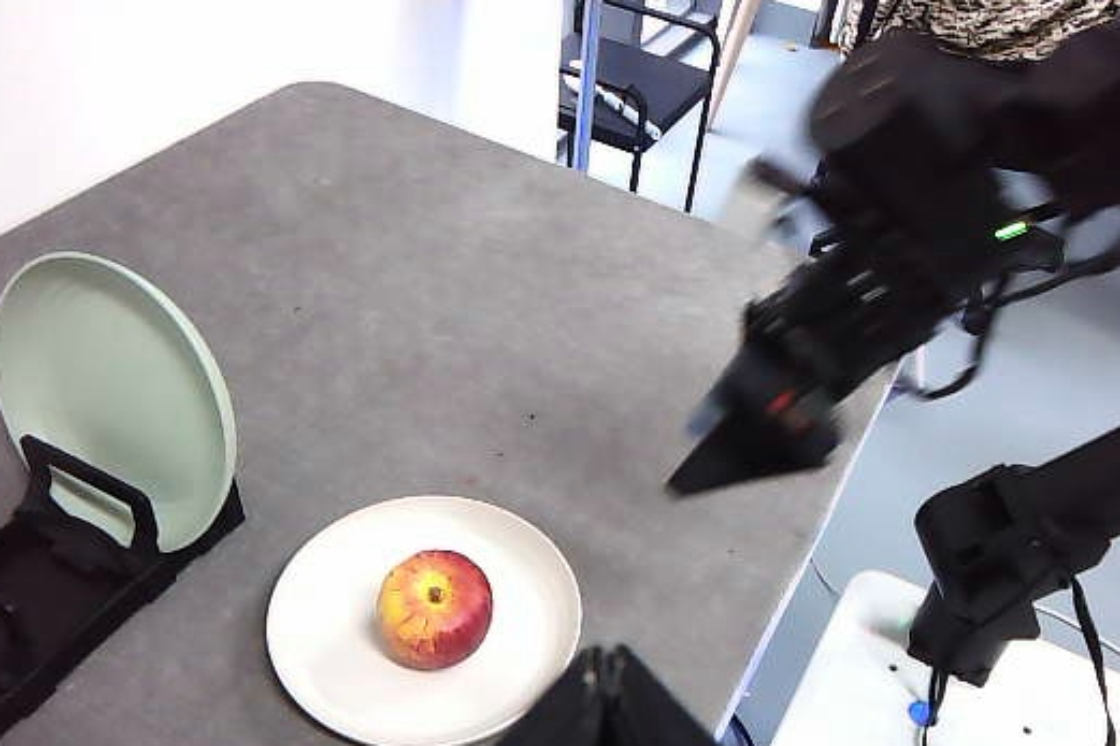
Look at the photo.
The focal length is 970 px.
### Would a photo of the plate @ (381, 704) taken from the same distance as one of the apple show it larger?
yes

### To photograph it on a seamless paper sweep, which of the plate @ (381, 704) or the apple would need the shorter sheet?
the apple

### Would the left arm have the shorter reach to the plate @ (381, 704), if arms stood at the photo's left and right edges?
yes

